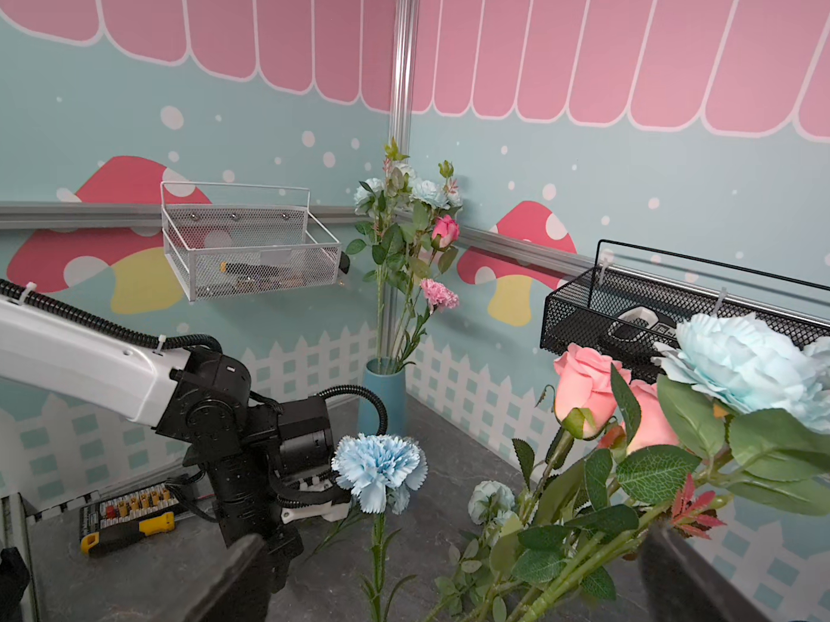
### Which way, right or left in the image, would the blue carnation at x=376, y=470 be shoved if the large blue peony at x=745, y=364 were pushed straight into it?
left

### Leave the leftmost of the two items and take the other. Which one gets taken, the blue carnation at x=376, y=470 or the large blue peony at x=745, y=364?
the large blue peony

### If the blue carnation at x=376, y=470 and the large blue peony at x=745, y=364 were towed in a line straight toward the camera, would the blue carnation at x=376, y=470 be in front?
no

